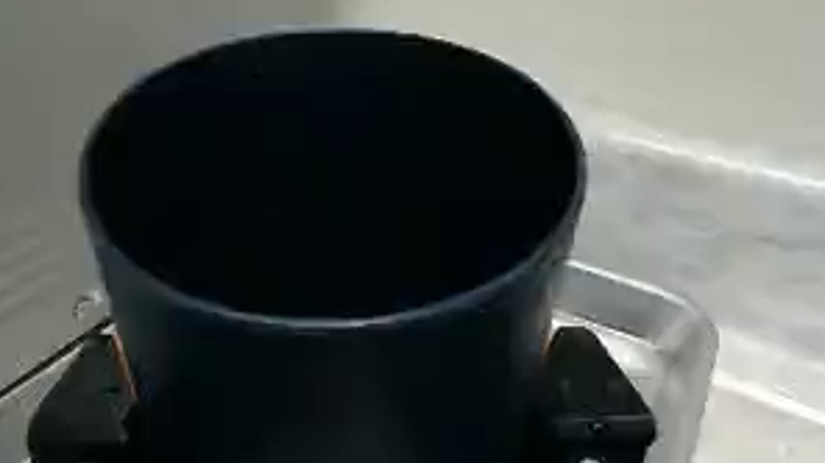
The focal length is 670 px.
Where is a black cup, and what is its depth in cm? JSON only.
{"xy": [335, 213], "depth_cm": 16.4}
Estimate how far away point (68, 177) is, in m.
0.262
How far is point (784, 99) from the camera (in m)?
0.323
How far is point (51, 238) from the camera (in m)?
0.263
